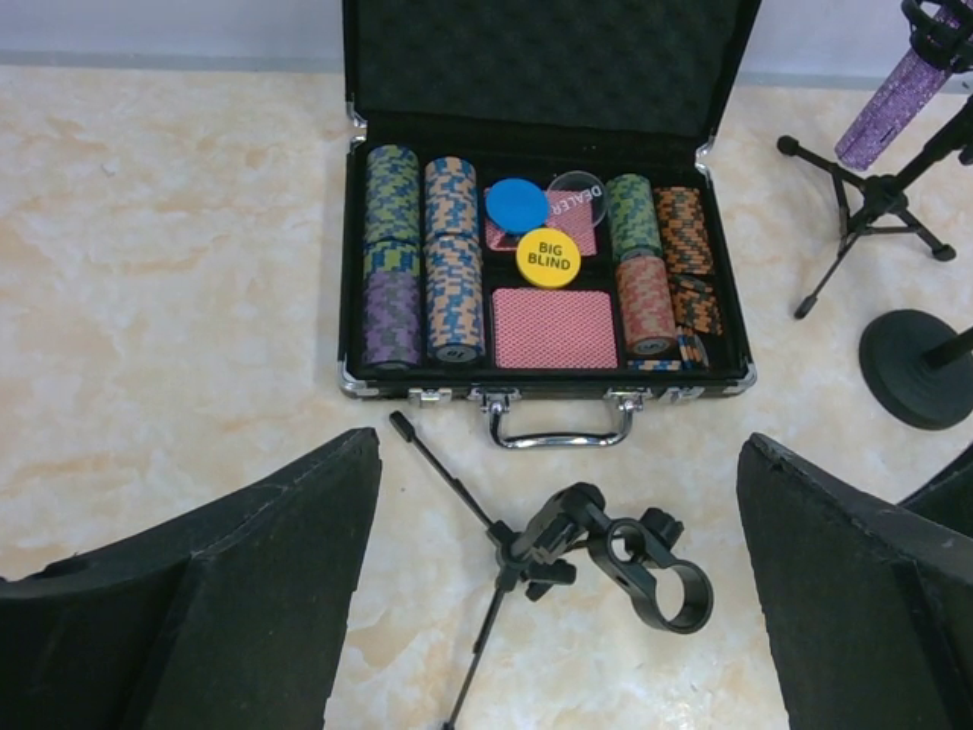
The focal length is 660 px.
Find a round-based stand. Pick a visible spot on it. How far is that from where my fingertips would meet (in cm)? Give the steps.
Where the fingertips would meet: at (551, 450), depth ≈ 14.9 cm
Round-based stand: at (928, 396), depth ≈ 54.5 cm
Ahead = object depth - fingertip depth = 54.5 - 14.9 = 39.6 cm
Right of the fingertips ≈ 31.4 cm
Down from the fingertips ≈ 0.7 cm
Straight-line distance = √(ahead² + right² + down²) = √(39.6² + 31.4² + 0.7²) = 50.5 cm
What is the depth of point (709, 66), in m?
0.525
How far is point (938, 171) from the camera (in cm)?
68.6
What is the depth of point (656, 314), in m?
0.480
